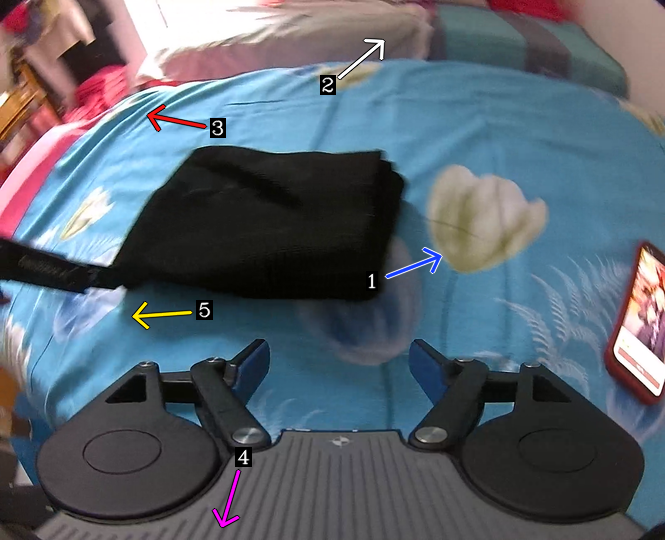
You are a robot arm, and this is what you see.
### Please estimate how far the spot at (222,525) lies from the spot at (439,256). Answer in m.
Best guess: 0.254 m.

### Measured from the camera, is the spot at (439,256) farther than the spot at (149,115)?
No.

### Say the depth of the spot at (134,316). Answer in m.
Around 0.276 m.

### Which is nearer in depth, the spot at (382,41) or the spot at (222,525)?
Should be the spot at (222,525).

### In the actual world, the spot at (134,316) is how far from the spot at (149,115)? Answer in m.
0.508 m

